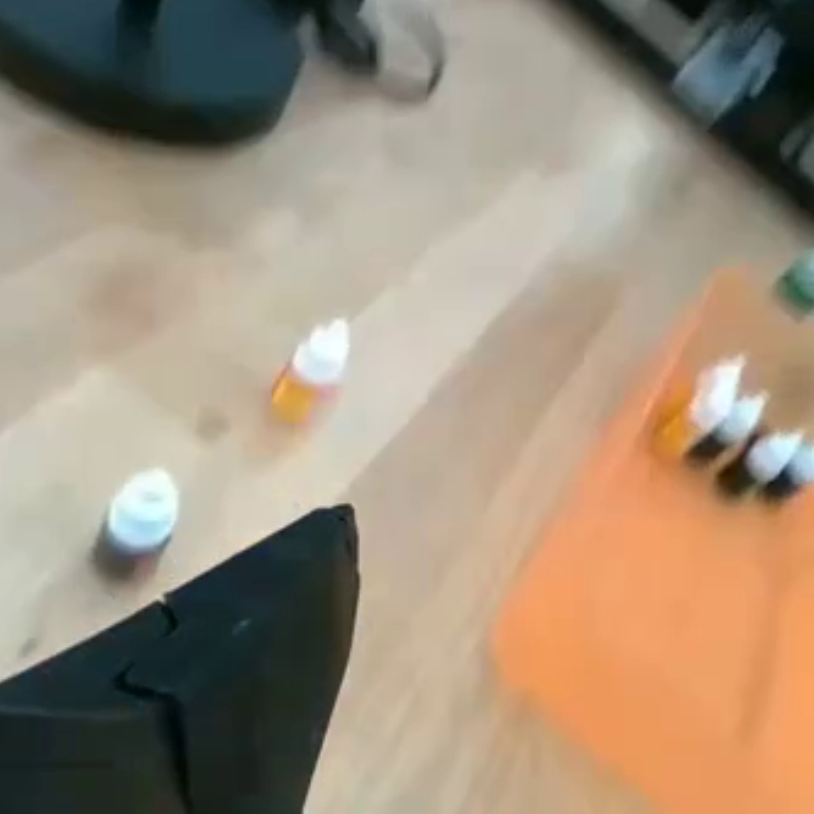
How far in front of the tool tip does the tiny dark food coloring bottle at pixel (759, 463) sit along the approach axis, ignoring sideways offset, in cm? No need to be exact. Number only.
27
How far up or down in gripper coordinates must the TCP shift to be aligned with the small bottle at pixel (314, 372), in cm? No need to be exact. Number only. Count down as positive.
4
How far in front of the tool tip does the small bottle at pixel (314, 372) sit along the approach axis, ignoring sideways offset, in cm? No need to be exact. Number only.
17
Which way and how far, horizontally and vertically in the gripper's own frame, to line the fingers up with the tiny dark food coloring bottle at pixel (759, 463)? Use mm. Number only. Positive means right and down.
(116, 123)
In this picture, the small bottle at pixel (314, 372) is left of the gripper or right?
left
